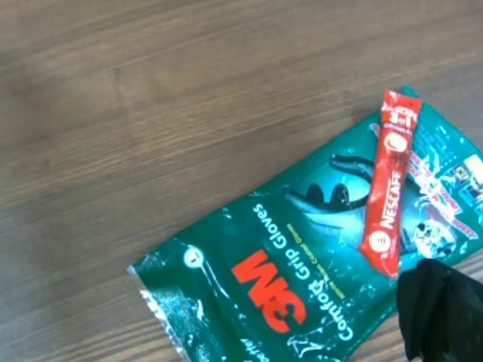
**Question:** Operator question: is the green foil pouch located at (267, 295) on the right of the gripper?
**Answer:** yes

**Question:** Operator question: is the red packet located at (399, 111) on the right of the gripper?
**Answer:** yes

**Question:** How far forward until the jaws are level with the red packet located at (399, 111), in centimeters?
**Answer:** ~28.0 centimeters

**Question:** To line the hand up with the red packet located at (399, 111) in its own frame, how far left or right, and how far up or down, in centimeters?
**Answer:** right: 17.5 centimeters; down: 9.1 centimeters

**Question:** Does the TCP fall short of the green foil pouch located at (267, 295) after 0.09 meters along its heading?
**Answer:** yes

